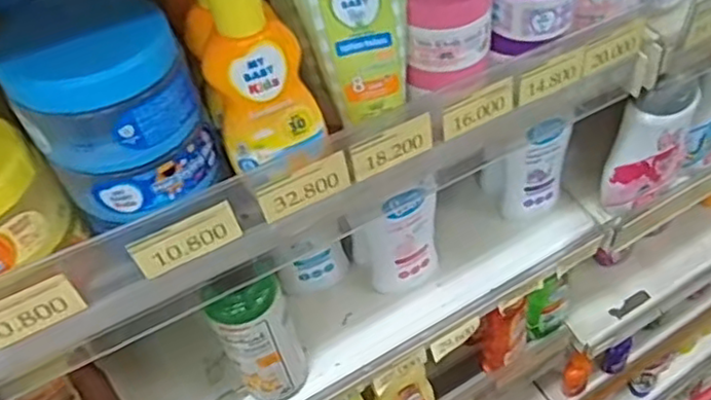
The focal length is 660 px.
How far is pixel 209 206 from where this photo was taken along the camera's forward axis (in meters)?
0.351

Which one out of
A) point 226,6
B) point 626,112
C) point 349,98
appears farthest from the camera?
point 626,112

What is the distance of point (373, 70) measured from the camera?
0.358 m

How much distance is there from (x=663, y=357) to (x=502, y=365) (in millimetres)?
580

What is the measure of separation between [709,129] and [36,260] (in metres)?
0.546

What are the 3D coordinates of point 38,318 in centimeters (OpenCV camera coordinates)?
(-14.8, 5.7, 34.6)

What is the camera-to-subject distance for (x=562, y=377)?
94.9 cm

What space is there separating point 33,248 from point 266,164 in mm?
111

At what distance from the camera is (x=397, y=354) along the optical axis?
56.0 cm

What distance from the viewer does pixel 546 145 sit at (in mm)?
547

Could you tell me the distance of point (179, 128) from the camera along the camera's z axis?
32.4 cm

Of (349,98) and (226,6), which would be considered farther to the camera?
(349,98)

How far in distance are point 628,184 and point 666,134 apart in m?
0.058

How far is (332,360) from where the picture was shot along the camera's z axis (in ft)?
1.787

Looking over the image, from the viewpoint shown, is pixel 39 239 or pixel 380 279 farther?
pixel 380 279

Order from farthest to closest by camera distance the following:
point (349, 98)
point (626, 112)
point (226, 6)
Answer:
1. point (626, 112)
2. point (349, 98)
3. point (226, 6)

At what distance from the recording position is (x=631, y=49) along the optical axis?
0.429 meters

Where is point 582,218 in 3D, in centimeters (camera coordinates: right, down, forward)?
(22.3, 1.8, 61.3)

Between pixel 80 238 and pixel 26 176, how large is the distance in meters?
0.048

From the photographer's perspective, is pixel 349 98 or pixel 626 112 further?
pixel 626 112

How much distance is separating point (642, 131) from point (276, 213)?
325 mm

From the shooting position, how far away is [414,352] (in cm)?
55.8

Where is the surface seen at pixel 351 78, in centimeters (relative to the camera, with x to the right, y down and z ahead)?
(0.1, -6.4, 35.8)
